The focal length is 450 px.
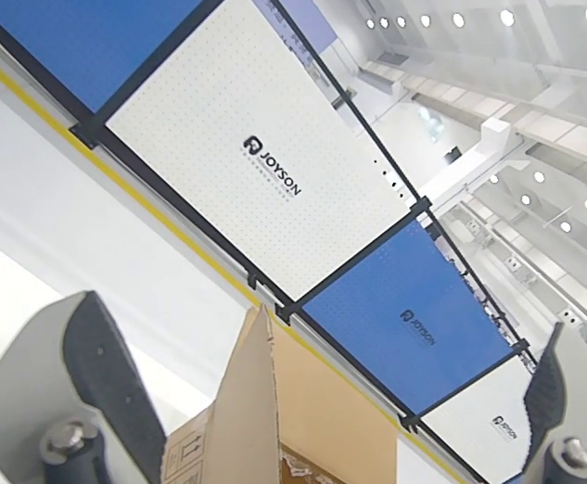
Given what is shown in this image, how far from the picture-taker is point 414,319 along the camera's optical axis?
2942mm

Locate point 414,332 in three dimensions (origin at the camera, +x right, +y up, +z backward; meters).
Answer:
(0.845, -0.624, -2.983)

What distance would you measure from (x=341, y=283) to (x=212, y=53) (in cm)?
144.0

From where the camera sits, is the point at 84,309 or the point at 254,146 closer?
the point at 84,309

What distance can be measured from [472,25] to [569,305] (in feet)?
15.734

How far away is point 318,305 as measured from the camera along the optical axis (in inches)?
111.64

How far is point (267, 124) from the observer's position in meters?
2.361

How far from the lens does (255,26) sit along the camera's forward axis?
2178 millimetres

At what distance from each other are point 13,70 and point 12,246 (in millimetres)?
1209

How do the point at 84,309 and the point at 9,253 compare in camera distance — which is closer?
the point at 84,309

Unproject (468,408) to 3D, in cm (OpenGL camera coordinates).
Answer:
(139.8, -132.1, -330.2)

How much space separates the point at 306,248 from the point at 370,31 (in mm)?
6411

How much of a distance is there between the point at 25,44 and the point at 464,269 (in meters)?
2.649

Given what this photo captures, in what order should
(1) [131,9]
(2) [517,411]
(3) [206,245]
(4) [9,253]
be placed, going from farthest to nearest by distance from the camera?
(2) [517,411]
(3) [206,245]
(1) [131,9]
(4) [9,253]

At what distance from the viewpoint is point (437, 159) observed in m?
7.407

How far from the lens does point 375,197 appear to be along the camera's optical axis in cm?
256.9

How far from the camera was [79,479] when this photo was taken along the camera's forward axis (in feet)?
0.224

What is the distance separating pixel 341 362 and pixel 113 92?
209.5 centimetres

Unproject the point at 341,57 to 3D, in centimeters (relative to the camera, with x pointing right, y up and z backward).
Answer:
(78.3, 295.5, -749.8)

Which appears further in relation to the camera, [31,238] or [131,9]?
[131,9]

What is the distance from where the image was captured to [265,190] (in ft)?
8.194

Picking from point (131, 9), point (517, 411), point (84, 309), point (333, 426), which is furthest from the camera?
point (517, 411)

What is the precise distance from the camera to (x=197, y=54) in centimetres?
221.1
